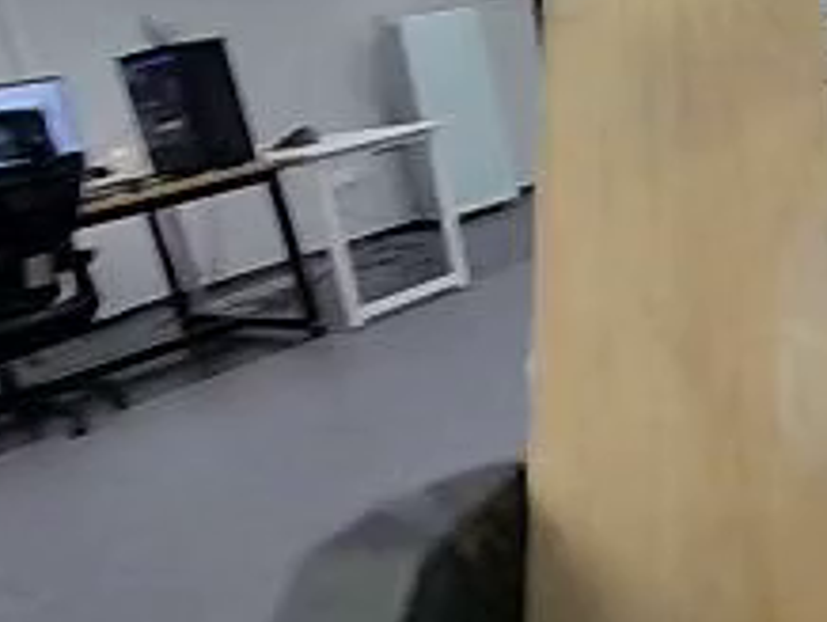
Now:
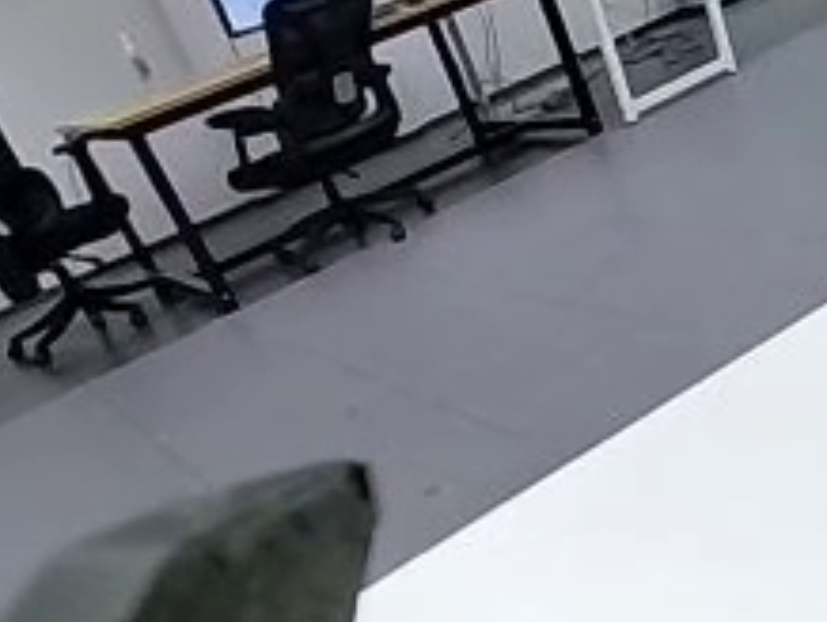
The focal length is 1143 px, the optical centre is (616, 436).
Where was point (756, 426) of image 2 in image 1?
out of view
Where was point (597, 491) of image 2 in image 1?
out of view
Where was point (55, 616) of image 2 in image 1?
on the gripper
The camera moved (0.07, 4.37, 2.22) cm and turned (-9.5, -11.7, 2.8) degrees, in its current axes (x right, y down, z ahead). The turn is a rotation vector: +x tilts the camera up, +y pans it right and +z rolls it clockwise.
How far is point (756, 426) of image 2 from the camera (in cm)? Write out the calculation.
Same point in image 1: out of view, so can't triangulate
Estimated depth ≈ 49.7 cm
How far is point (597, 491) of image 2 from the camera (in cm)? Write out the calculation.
Same point in image 1: out of view, so can't triangulate
Estimated depth ≈ 48.5 cm
